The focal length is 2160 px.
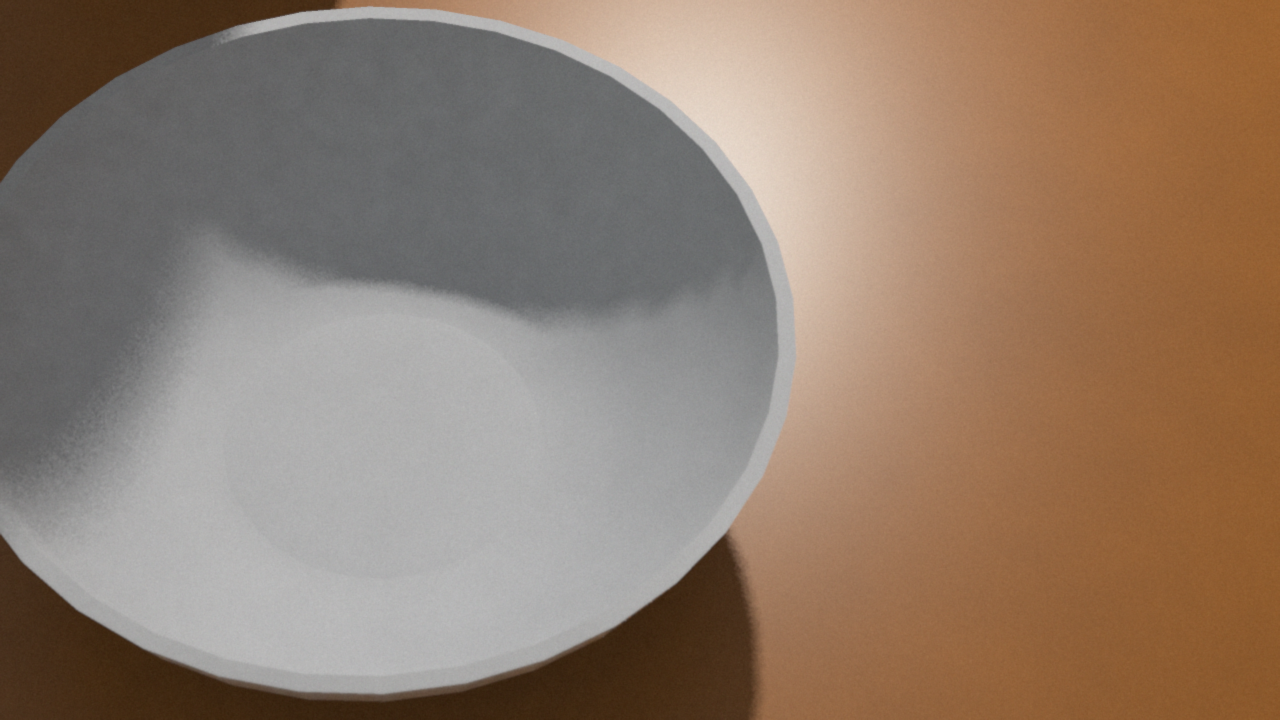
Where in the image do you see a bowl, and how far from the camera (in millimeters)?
(380, 352), 410 millimeters

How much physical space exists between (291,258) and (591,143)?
62 mm

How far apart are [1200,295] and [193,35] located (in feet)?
0.71

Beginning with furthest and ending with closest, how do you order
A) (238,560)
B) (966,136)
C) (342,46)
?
(966,136) > (342,46) > (238,560)

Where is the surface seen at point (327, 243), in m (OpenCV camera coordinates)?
(-0.061, -0.023, 0.418)

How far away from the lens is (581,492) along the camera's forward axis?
0.39 metres

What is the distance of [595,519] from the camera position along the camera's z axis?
1.267 ft

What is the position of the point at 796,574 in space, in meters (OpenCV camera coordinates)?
(0.028, 0.039, 0.392)

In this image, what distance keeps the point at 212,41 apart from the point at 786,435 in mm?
130

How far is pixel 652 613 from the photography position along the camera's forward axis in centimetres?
38.5

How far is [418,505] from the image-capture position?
15.37 inches

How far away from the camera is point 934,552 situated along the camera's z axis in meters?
0.40

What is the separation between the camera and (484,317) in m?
0.41

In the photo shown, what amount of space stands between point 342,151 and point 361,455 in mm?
61

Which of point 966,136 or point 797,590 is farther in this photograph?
point 966,136

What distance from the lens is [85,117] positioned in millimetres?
387

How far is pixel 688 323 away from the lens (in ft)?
1.30

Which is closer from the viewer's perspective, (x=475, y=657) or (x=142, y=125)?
(x=475, y=657)
